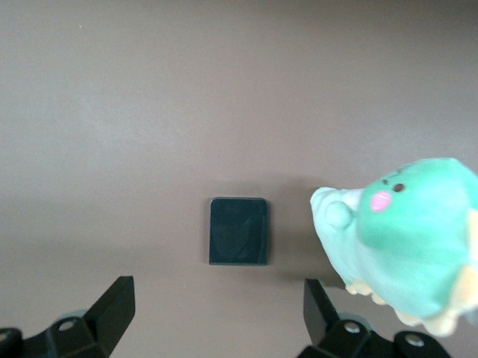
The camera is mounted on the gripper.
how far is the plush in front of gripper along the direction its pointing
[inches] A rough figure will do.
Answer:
2 inches
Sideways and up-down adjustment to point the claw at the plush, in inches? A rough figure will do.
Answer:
Right 5 inches; up 1 inch
